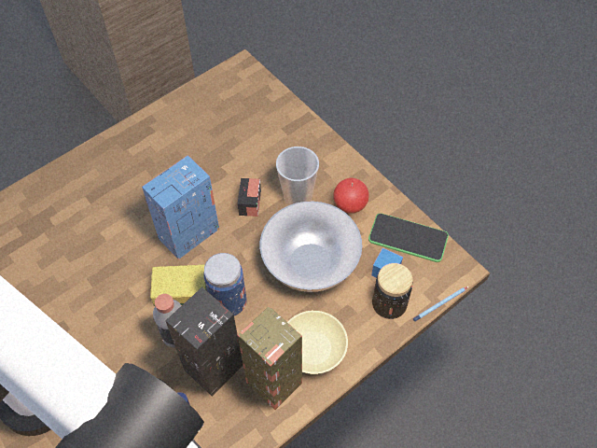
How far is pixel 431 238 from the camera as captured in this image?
1410 mm

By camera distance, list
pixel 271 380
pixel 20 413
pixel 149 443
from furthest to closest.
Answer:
pixel 20 413 → pixel 271 380 → pixel 149 443

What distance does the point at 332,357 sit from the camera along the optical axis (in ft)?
4.208

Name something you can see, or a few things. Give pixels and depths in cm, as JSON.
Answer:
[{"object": "box", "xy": [271, 357], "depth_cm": 107.3}, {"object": "jar", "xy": [392, 290], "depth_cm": 124.3}]

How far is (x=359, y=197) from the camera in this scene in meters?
1.403

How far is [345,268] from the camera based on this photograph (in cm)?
135.7

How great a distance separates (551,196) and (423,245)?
135.1 centimetres

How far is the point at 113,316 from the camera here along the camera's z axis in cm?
133.5

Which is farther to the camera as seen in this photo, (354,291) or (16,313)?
(354,291)

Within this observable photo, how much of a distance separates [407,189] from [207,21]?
3.765 feet

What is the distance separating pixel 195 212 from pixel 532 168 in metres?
1.680

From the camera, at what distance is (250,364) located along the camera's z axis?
115.5 cm

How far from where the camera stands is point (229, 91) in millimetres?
1622

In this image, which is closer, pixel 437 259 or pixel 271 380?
pixel 271 380

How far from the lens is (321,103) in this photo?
281.2 centimetres

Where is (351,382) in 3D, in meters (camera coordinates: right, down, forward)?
(0.091, 0.274, 1.267)

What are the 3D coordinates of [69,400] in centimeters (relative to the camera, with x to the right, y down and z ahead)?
(-18.8, 14.5, 60.1)

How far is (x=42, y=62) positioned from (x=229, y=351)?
2151 mm
